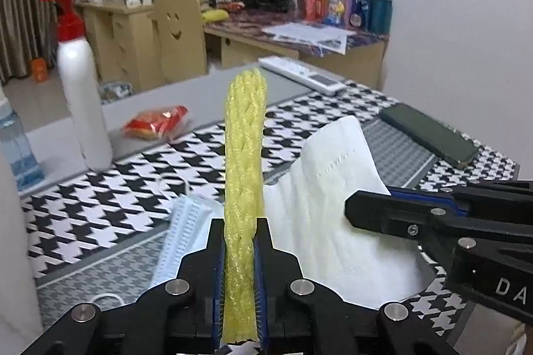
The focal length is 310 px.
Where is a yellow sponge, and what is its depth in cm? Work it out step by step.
Position in the image: (245, 110)
Endpoints: (224, 205), (263, 206)
Size in the image = sqrt((263 - 224)^2 + (206 - 205)^2) = 39 px
True size: about 1.4 cm
Distance = focal length * true size / size in the image = 310 * 1.4 / 39 = 11.1 cm
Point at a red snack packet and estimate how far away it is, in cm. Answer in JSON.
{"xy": [151, 124], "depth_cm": 37.4}
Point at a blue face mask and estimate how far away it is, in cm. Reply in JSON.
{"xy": [192, 214], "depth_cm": 18.9}
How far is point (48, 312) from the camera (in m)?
0.177
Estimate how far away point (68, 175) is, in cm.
31.7
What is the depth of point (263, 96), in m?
0.128
